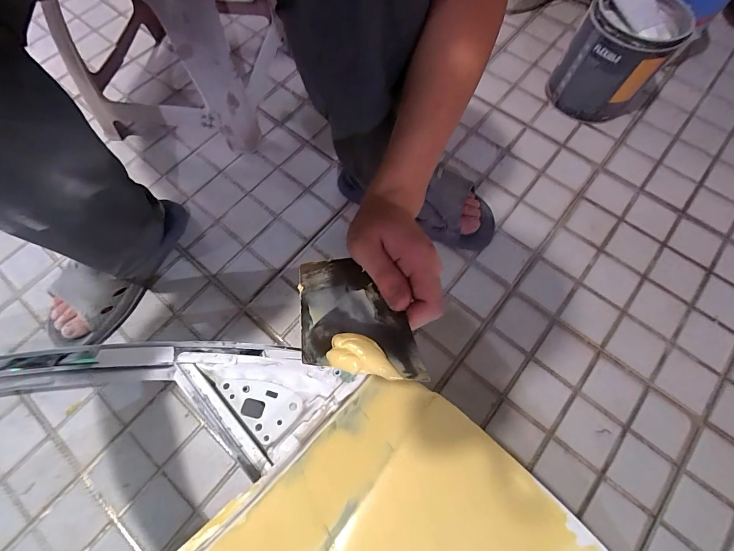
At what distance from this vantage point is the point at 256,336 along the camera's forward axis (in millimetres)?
563

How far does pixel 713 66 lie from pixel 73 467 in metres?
1.388

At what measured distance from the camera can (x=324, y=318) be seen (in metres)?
0.263

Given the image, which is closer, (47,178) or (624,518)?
(47,178)

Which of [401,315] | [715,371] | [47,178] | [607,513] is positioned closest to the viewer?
[401,315]

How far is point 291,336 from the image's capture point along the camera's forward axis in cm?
56.2

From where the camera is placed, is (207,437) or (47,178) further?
(207,437)

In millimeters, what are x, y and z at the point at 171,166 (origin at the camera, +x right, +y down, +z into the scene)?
(-375, -209, 668)

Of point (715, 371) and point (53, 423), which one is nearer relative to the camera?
point (53, 423)

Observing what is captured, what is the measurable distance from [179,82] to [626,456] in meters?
1.047

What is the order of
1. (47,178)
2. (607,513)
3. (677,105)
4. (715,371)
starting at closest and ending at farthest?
(47,178), (607,513), (715,371), (677,105)

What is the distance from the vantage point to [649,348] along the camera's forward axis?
1.892ft

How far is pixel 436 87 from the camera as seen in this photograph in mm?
330

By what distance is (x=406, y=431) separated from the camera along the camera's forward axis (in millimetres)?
368

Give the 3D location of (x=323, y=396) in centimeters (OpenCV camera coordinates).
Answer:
(-5.2, 14.0, 42.4)

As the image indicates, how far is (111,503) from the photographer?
47.4 centimetres

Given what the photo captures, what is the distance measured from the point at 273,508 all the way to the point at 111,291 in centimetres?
40.0

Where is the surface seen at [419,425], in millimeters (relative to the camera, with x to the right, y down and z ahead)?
(51, 150, 373)

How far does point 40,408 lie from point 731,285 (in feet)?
3.650

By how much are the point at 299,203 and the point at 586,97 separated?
1.859ft

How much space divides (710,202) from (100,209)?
908 millimetres

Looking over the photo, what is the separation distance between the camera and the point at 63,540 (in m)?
0.459

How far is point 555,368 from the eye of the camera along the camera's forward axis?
1.837 ft
